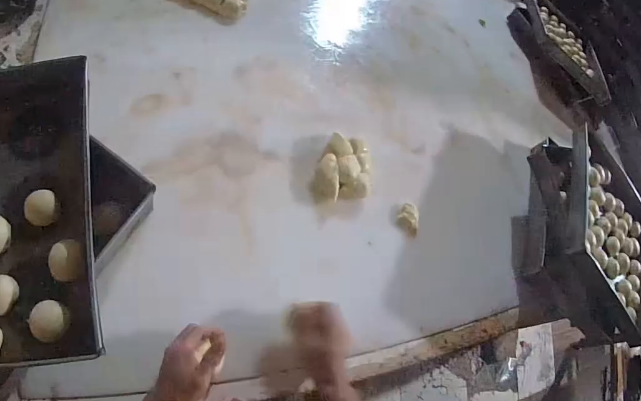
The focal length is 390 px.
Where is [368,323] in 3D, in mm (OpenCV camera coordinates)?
(80, 190, 582)

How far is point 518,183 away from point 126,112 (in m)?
0.87

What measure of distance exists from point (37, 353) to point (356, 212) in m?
0.52

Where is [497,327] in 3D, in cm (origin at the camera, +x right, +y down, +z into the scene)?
(36.3, 23.7, 68.1)

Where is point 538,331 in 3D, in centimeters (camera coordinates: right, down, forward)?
(138.6, 74.5, 199.9)

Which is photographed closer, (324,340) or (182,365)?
(182,365)

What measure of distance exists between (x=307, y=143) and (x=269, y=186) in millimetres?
115

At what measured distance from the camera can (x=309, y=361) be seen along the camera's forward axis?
48.3 cm

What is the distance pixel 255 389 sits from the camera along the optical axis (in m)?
0.48

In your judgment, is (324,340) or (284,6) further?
(284,6)

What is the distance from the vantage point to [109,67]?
1.939 feet

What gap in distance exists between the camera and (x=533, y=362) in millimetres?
1846

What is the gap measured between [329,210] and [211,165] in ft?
0.67

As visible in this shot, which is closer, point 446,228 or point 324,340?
point 324,340

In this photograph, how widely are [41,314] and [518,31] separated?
1.59 m

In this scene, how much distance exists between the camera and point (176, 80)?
62.6 centimetres

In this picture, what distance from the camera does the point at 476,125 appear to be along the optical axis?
0.88 m

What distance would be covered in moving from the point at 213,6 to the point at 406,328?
0.72 m

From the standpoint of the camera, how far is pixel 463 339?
2.112ft

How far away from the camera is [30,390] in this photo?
348mm

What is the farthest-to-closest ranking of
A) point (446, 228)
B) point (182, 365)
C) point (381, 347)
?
point (446, 228), point (381, 347), point (182, 365)

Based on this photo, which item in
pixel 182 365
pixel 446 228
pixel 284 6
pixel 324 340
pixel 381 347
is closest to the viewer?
pixel 182 365

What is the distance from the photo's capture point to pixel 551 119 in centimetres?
106.6
